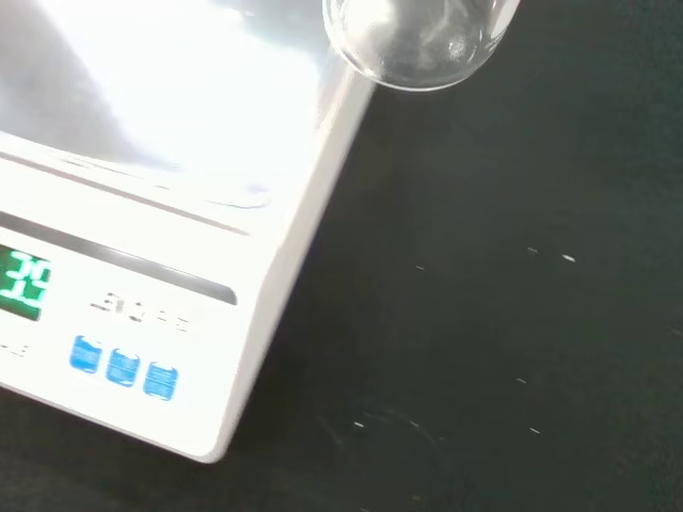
Find the distance between point (522, 126) and the camera. Answer: 355 mm
camera-to-point (619, 248) minus camera-to-point (86, 493)? Answer: 51 mm
Distance between point (6, 229) and point (117, 442) please Answer: 101 mm
i need the depth for point (6, 229) Answer: 267 mm
How far into the scene is point (208, 484), counting from the camera? Answer: 278 mm
